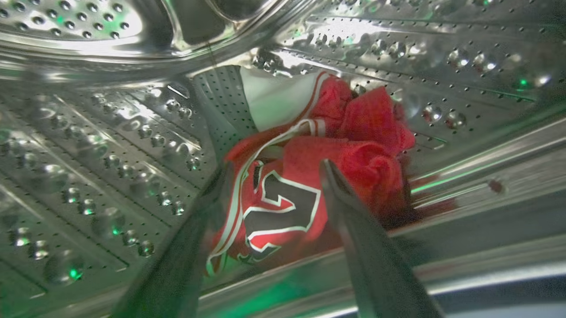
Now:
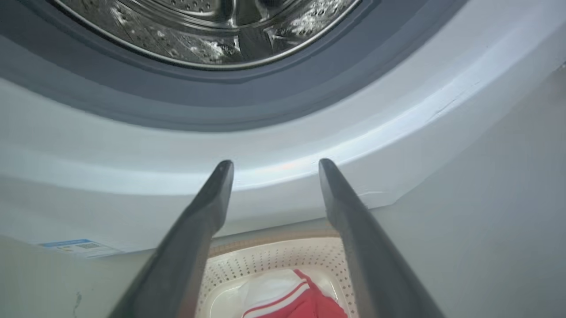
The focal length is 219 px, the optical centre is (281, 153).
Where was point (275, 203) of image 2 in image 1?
out of view
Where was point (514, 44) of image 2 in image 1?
out of view
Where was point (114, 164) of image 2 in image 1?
out of view
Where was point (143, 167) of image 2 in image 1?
out of view
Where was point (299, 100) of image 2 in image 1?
out of view
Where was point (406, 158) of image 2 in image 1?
out of view
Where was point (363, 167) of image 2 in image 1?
out of view
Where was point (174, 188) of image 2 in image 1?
out of view
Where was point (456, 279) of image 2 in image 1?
out of view
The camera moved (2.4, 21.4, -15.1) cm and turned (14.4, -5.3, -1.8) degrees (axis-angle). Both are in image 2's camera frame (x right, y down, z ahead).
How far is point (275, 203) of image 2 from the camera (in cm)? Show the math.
Same point in image 1: out of view, so can't triangulate
Depth ≈ 32.8 cm
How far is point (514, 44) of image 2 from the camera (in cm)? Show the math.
Same point in image 1: out of view, so can't triangulate
Depth ≈ 16.8 cm
